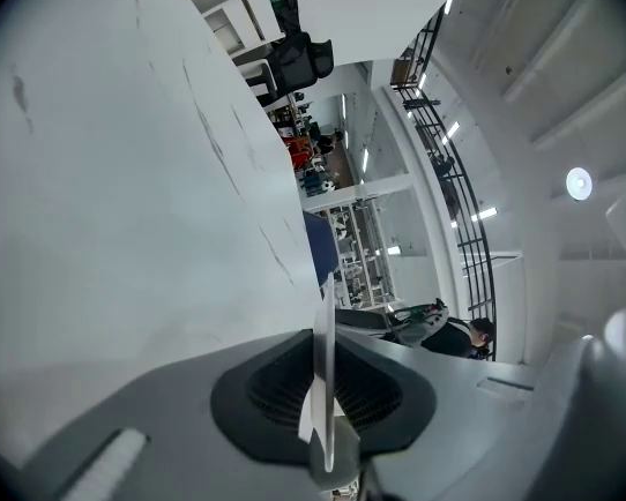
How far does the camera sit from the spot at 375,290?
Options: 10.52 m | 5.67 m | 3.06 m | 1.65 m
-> 3.06 m
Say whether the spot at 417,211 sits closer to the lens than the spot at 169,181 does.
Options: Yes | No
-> No
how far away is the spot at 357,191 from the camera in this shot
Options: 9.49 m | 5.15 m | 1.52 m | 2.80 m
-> 2.80 m
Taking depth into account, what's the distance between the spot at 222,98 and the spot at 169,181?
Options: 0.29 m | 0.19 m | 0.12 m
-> 0.19 m
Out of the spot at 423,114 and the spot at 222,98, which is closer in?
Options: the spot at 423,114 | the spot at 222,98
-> the spot at 222,98
